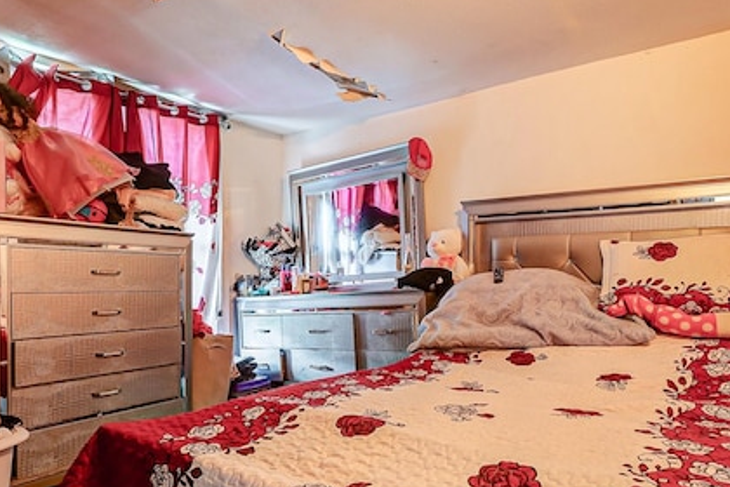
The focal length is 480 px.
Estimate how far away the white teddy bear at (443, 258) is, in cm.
285.9
